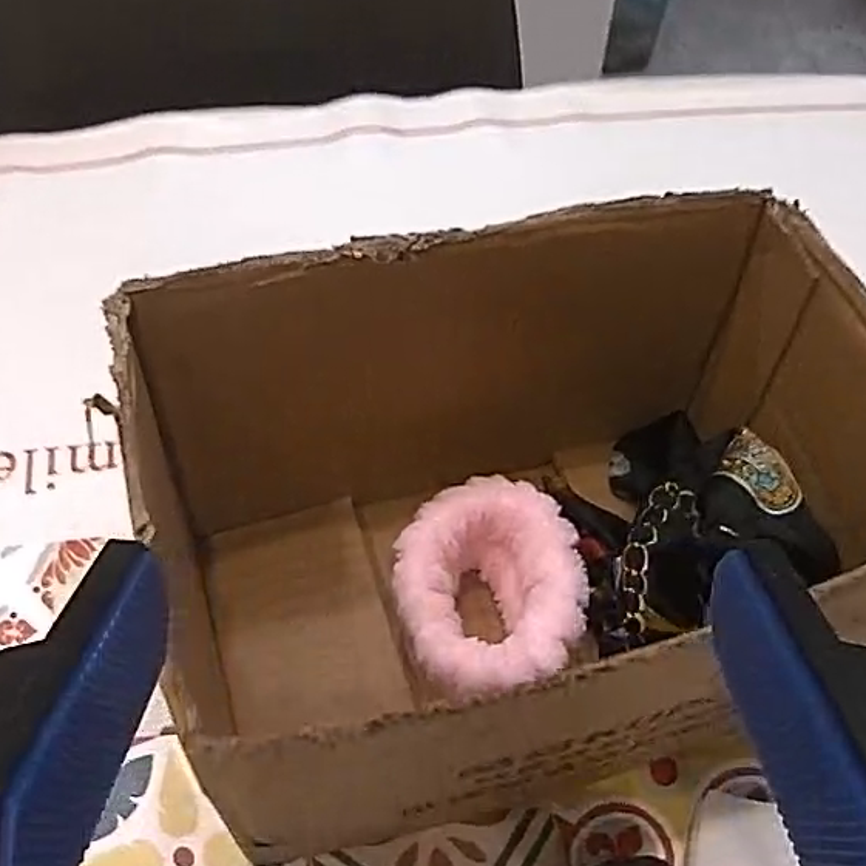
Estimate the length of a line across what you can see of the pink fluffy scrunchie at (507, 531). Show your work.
Real size: about 6.5 cm
Opposite edges: (400, 611), (579, 558)
Size in the image = sqrt((579 - 400)^2 + (611 - 558)^2) = 187 px
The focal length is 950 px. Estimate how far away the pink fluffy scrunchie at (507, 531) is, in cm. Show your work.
Depth = focal length * real size / size in the image = 950 * 6.5 / 187 = 33.0 cm
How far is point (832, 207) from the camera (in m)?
0.563
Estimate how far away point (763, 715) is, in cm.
10.1
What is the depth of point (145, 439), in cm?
26.4
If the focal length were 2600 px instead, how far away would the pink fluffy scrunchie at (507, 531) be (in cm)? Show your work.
Depth = focal length * real size / size in the image = 2600 * 6.5 / 187 = 90.4 cm
